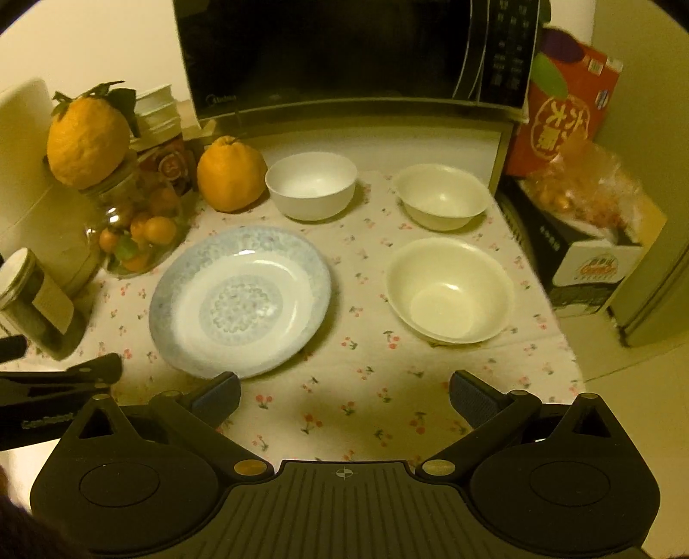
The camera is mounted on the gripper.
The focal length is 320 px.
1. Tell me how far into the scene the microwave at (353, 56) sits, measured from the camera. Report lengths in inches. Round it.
12 inches, roughly.
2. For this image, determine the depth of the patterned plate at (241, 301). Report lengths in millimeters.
About 298 millimeters.
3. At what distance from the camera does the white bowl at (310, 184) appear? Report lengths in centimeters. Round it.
About 41 centimeters.
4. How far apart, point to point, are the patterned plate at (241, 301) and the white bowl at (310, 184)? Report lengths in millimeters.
Looks like 195 millimeters.
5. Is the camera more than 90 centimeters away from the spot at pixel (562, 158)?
No
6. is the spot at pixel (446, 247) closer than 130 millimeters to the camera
No
